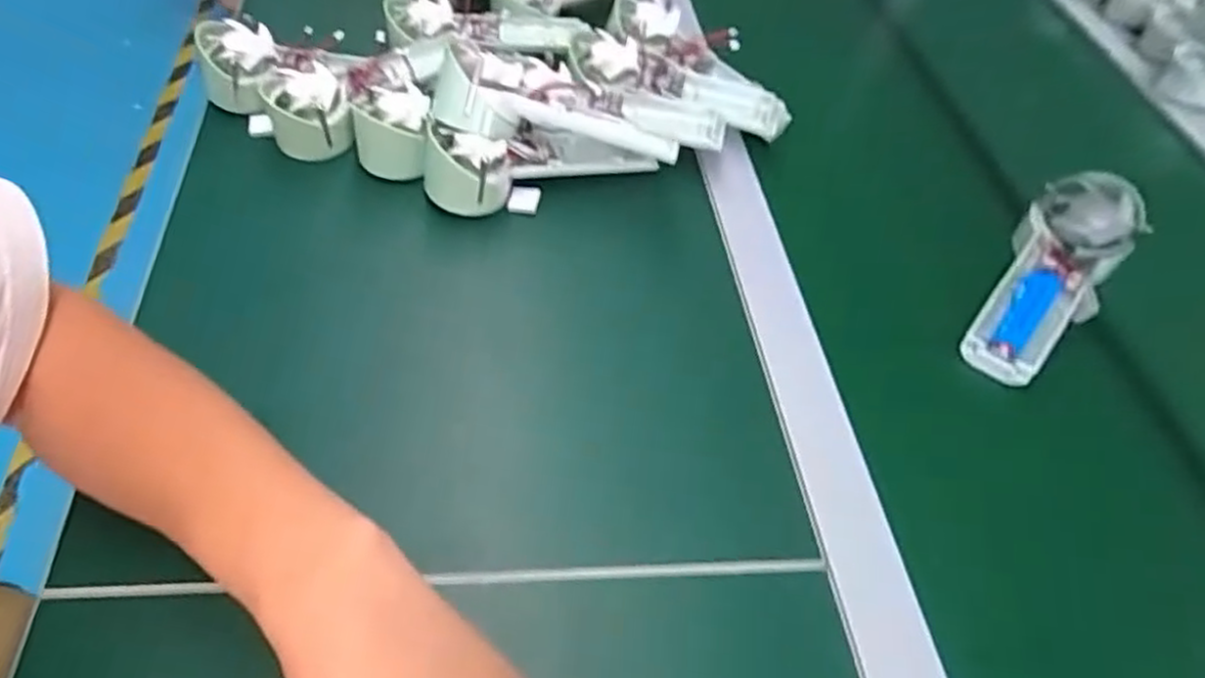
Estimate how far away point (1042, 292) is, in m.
0.464
